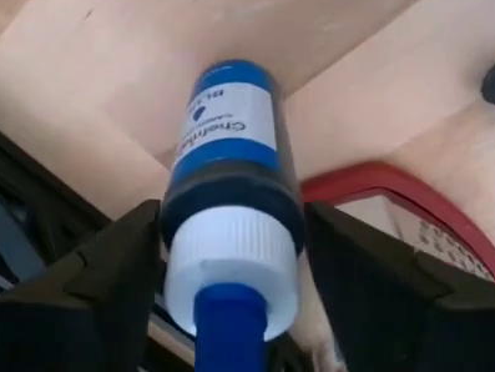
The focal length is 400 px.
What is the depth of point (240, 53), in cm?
15.3
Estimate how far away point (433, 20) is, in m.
0.142
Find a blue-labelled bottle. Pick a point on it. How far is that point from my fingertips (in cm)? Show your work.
Where the fingertips would meet: at (235, 221), depth ≈ 11.0 cm
Blue-labelled bottle: at (232, 209), depth ≈ 8.8 cm
Ahead = object depth - fingertip depth = 8.8 - 11.0 = -2.2 cm
Right of the fingertips ≈ -0.3 cm
Down from the fingertips ≈ -0.6 cm
Straight-line distance = sqrt(ahead^2 + right^2 + down^2) = sqrt((-2.2)^2 + (-0.3)^2 + (-0.6)^2) = 2.3 cm
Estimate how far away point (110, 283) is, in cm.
6.4
